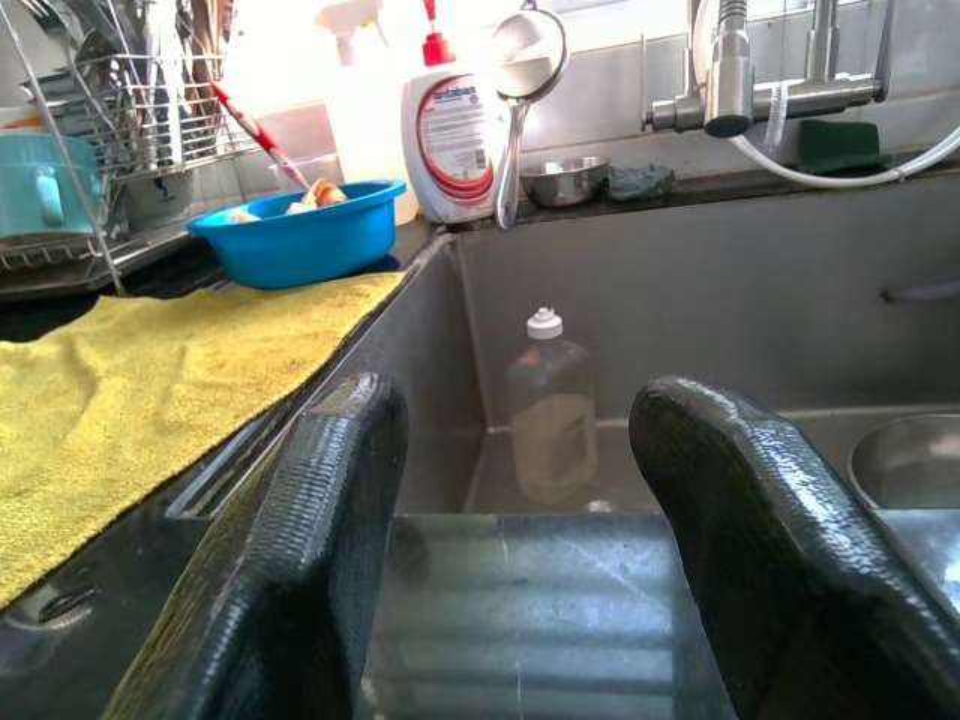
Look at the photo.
Give the true size of the bottle along its longest axis. -> Around 167 mm long.
In this picture, how far from the camera is the bottle? -> Looks like 487 mm.
For a two-finger grasp, how wide is the bottle? -> Somewhere near 74 mm.
